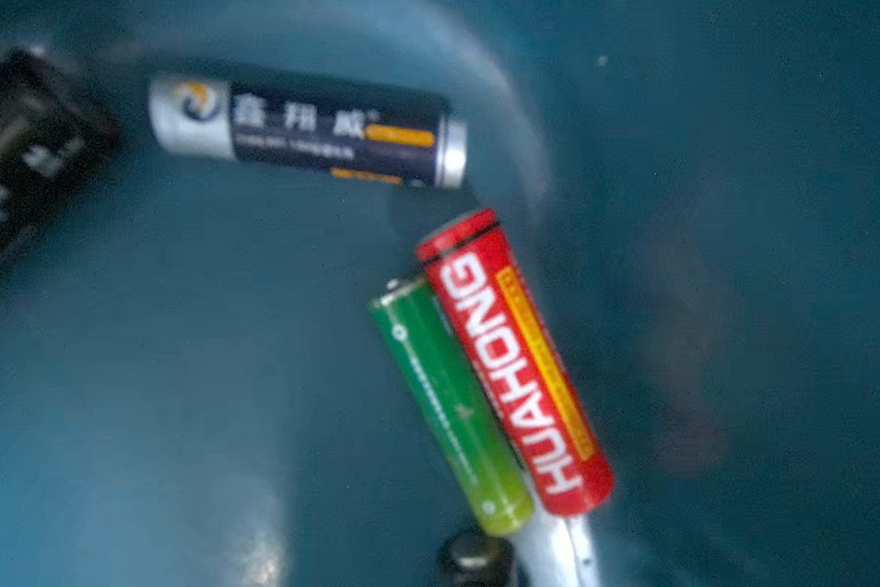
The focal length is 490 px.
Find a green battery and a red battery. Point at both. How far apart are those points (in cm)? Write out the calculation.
Green battery: at (430, 357), depth ≈ 7.6 cm
Red battery: at (474, 271), depth ≈ 7.0 cm
Offset in the image plane ≈ 1.3 cm
Depth offset = 7.6 - 7.0 = 0.6 cm
Total distance = √(offset in the image plane² + depth offset²) = √(1.3² + 0.6²) = 1.4 cm
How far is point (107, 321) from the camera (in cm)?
7.5
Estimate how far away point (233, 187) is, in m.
0.074
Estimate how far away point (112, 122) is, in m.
0.068
